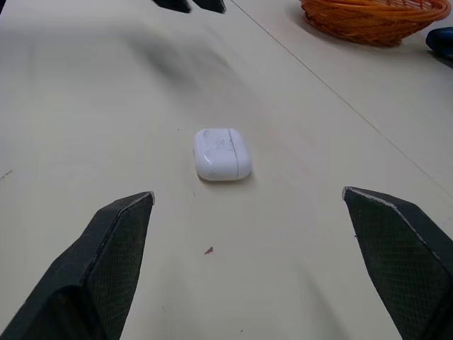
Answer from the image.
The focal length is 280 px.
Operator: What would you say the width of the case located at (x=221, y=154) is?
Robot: ~4cm
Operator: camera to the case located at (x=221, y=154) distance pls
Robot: ~22cm
